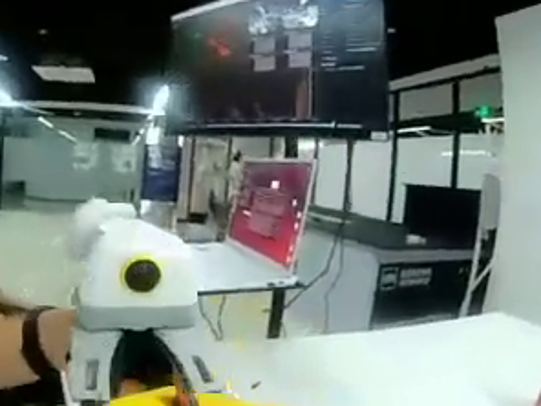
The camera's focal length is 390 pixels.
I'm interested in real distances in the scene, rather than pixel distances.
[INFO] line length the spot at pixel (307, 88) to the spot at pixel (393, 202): 4.15 m
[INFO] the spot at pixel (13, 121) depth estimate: 4.03 m
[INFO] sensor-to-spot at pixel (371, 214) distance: 4.97 m
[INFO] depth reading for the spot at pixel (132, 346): 0.23 m
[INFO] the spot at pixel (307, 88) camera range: 0.77 m
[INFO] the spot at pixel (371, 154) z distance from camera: 5.01 m
